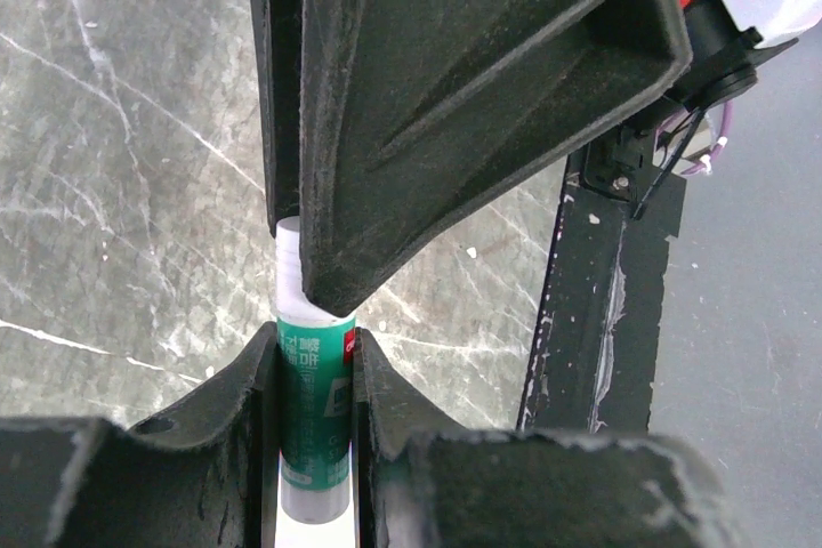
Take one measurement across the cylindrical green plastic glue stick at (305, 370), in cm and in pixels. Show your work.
Actual span: about 1.5 cm
Edges: (279, 371), (350, 369)
Span in pixels = sqrt((350 - 279)^2 + (371 - 369)^2) = 71 px
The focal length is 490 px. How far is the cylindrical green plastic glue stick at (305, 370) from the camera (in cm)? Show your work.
Distance = focal length * actual span / span in pixels = 490 * 1.5 / 71 = 10.4 cm
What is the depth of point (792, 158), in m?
0.527
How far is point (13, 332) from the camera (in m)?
0.362
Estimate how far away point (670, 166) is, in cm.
46.8
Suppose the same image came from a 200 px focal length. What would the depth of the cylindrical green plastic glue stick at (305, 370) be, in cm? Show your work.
Distance = focal length * actual span / span in pixels = 200 * 1.5 / 71 = 4.2 cm
